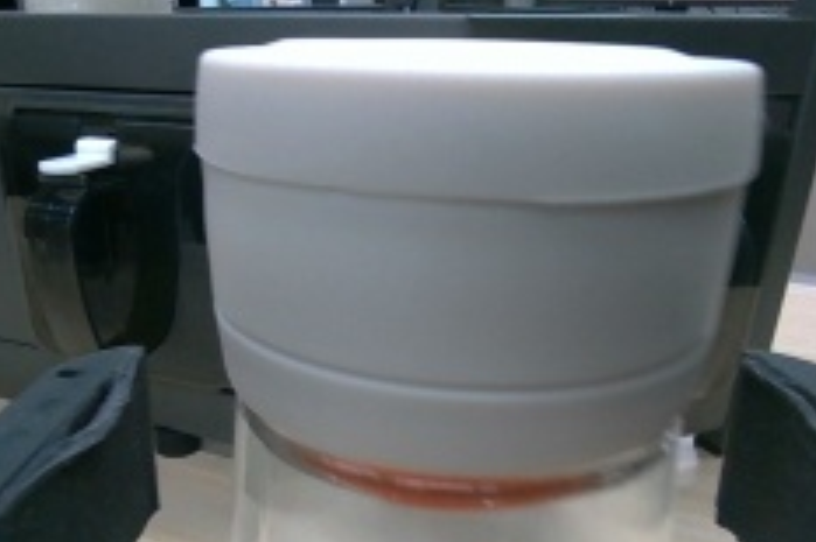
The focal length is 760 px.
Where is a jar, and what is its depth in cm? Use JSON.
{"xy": [471, 351], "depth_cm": 6.7}
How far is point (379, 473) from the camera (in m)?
0.076
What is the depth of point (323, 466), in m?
0.079
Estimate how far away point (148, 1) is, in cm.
27.2
